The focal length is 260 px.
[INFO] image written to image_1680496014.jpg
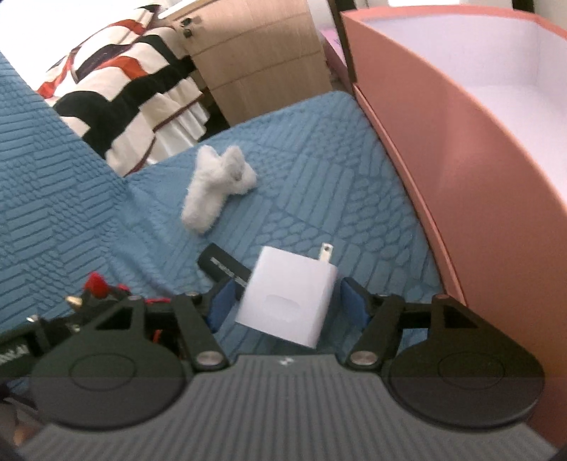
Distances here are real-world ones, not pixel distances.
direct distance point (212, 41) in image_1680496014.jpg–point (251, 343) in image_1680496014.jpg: 83.9 centimeters
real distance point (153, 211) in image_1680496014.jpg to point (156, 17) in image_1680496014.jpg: 92.8 centimeters
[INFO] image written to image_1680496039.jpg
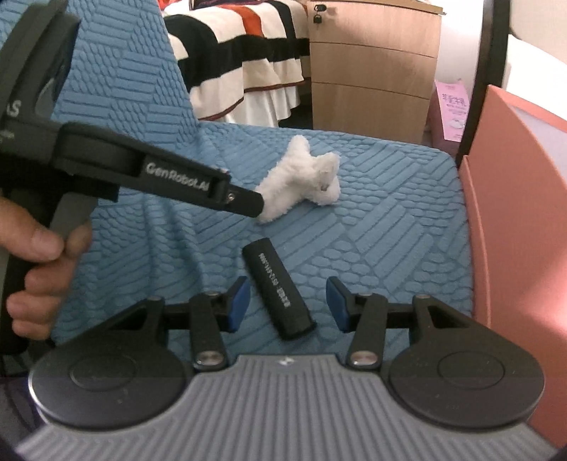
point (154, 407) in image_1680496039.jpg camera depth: 3.7 centimeters
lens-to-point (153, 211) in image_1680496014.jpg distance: 35.6 centimeters
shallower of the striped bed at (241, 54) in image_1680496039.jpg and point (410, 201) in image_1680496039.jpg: Point (410, 201) in image_1680496039.jpg
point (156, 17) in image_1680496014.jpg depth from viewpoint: 69.7 centimeters
